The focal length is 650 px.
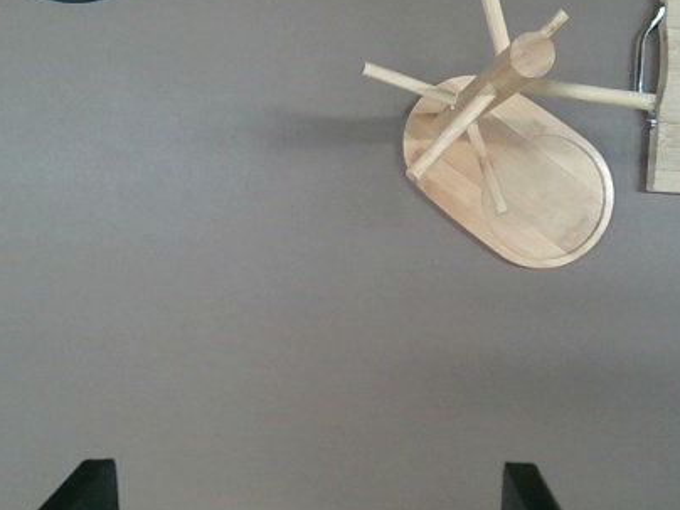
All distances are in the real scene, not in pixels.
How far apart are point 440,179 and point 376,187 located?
0.062 metres

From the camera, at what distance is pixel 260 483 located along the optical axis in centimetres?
65.0

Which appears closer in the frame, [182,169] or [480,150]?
[480,150]

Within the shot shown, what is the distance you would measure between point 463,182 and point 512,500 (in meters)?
0.506

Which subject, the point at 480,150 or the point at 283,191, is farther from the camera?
the point at 283,191

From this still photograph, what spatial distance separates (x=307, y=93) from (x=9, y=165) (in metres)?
0.295

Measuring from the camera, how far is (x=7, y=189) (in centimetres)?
63.0

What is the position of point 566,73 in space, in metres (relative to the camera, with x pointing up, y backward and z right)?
(0.176, -0.625, 0.219)

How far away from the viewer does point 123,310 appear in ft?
2.094

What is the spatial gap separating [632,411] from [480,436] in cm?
15.4

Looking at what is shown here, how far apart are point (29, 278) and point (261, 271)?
226 millimetres

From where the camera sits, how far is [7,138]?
0.627 metres

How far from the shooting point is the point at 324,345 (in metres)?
0.641

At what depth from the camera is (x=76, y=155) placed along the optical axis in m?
0.629

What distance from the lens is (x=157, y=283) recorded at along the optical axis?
0.637 metres

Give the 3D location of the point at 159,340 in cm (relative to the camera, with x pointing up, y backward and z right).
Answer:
(-8.4, -64.0, -17.7)

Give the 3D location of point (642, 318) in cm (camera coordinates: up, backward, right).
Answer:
(-6.3, -64.0, 30.0)

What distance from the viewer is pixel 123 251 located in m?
0.635

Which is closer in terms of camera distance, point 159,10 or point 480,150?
point 480,150

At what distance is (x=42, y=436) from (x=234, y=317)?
0.225m

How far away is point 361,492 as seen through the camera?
0.651 m
